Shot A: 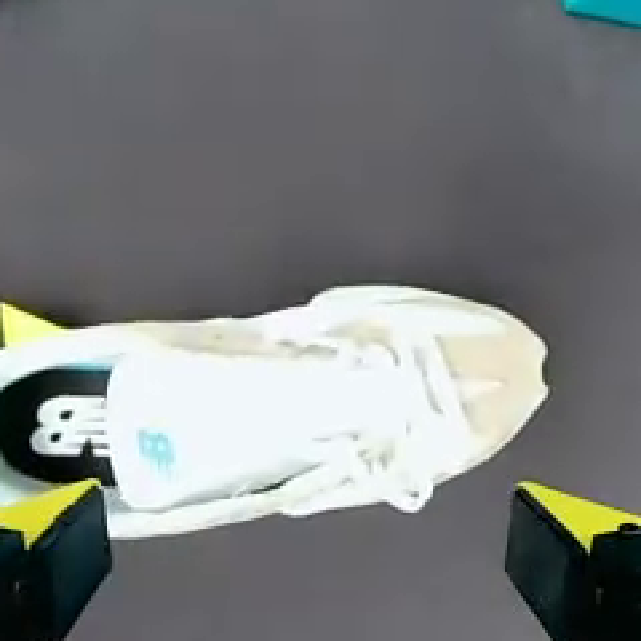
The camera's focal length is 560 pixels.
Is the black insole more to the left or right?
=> left
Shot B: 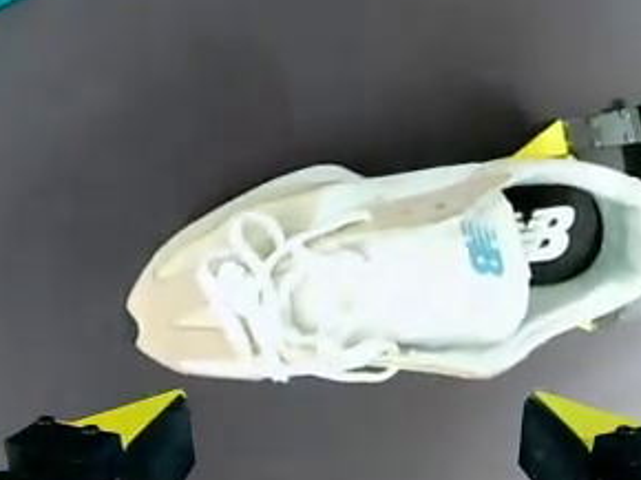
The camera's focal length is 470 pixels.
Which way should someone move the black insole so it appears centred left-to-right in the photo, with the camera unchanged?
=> left
